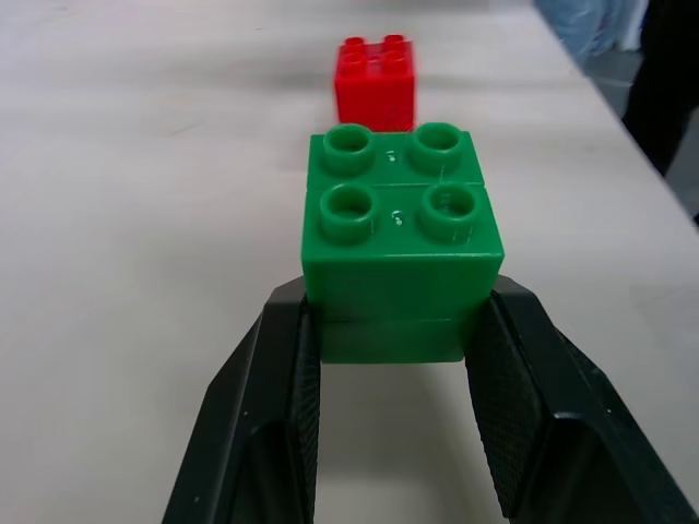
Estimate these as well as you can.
camera depth of the red cube @ [374, 82]: 6.3 inches
the green cube @ [395, 246] distance from lens: 2.9 inches
farther from camera (the point at [363, 57] vs the point at [379, 217]): the point at [363, 57]
the point at [616, 119] camera distance: 7.7 inches
camera proximity the point at [452, 298] vs the point at [620, 127]: the point at [452, 298]
the point at [371, 289] z-depth: 3.0 inches
the point at [372, 192] z distance from camera: 3.1 inches
